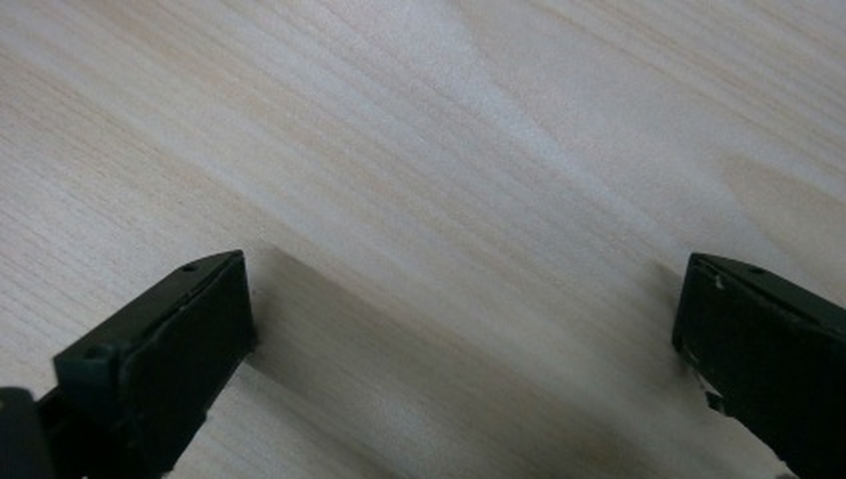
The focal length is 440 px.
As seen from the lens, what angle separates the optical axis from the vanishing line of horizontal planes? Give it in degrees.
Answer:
86
